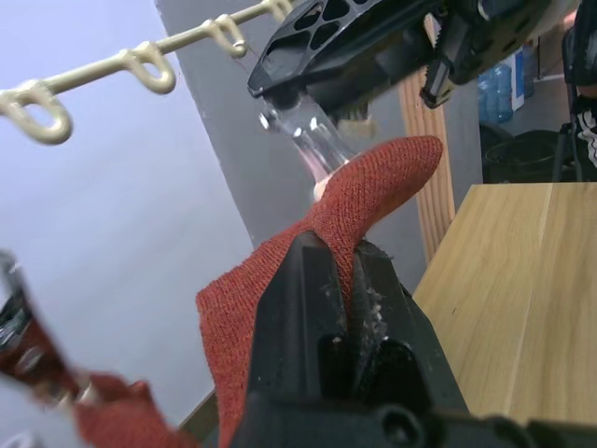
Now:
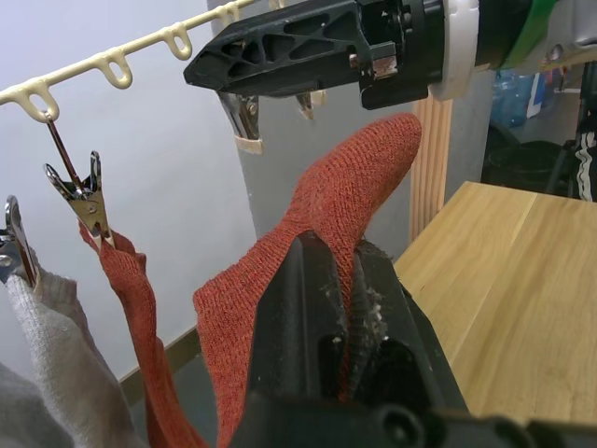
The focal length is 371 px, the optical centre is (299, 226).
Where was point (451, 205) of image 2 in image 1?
[464, 213]
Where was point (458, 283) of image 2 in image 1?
[493, 298]
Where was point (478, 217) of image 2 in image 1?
[495, 220]
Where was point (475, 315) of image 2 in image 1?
[522, 332]
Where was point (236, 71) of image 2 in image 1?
moved
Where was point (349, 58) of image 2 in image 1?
moved
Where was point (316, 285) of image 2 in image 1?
on the gripper
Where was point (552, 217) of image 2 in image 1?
[577, 206]
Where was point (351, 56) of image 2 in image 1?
moved
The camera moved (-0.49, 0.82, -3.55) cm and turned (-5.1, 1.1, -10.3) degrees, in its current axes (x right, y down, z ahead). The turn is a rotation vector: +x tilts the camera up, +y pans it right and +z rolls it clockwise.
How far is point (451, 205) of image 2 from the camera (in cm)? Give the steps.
Same point in image 1: (464, 213)
Lens distortion: small
With the camera's turn undone = (464, 213) rotated by (5.1, -1.1, 10.3) degrees = (459, 209)
Disparity in x = 459 - 451 = 8 px, too small to triangulate
Estimated depth: about 54.4 cm
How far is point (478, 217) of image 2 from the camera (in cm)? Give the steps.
Same point in image 1: (495, 220)
Lens distortion: small
With the camera's turn undone = (495, 220) rotated by (5.1, -1.1, 10.3) degrees = (487, 222)
Disparity in x = 487 - 478 = 9 px, too small to triangulate
Estimated depth: about 50.1 cm
